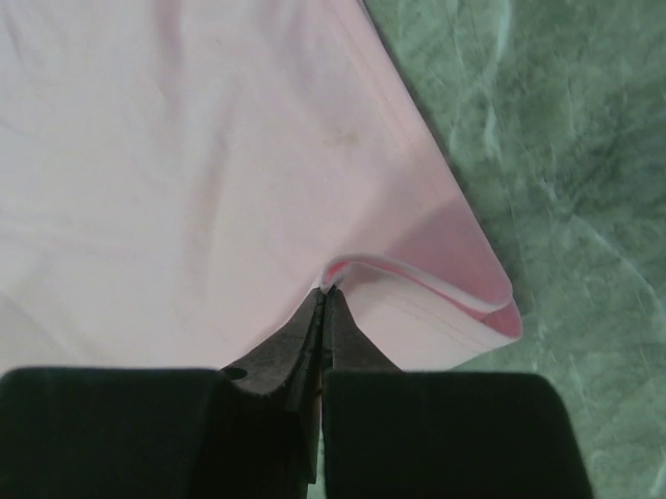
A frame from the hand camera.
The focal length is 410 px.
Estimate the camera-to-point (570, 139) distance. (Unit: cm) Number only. 16.0
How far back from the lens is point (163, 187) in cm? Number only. 25.9
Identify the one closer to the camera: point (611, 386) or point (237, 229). point (611, 386)
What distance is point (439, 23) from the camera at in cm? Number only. 16.7
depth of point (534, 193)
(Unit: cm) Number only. 17.2
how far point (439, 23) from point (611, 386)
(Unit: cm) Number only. 17.6
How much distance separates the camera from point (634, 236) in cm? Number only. 16.2
